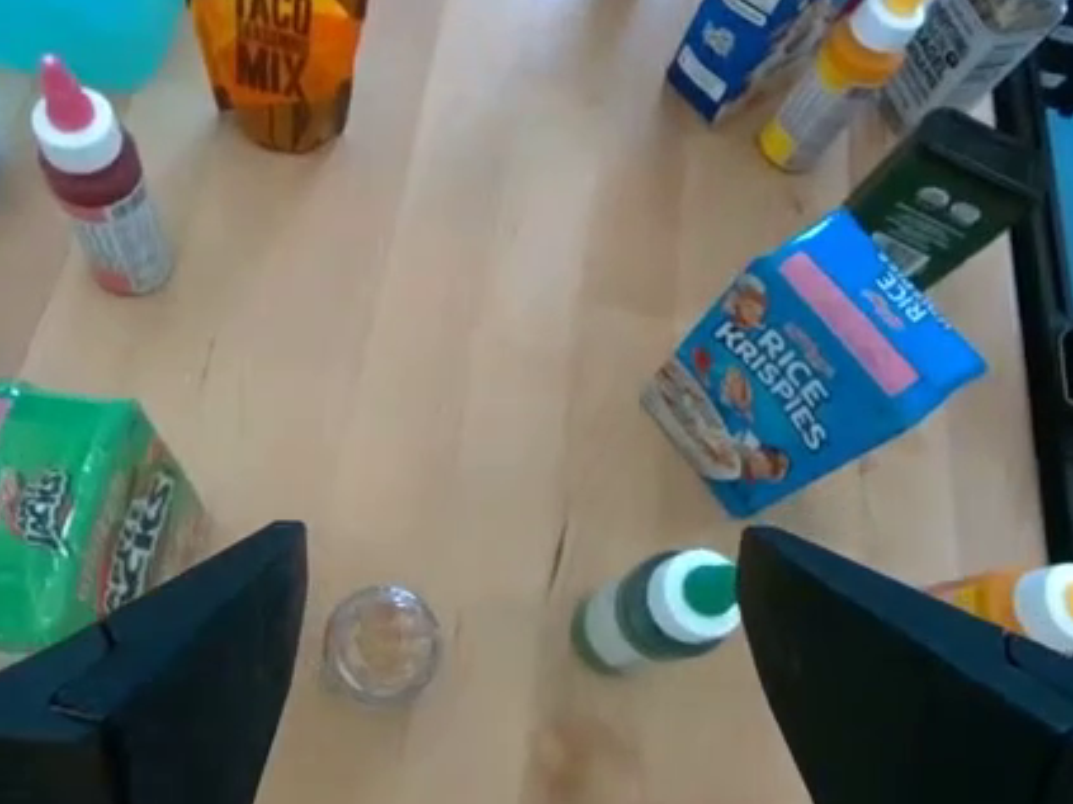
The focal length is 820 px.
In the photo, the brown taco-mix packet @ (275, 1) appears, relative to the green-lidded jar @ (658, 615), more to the left.
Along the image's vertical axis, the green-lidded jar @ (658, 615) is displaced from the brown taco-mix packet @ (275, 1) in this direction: down.
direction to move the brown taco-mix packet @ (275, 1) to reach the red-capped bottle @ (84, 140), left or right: left
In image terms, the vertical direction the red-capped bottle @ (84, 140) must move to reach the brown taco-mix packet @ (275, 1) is up.
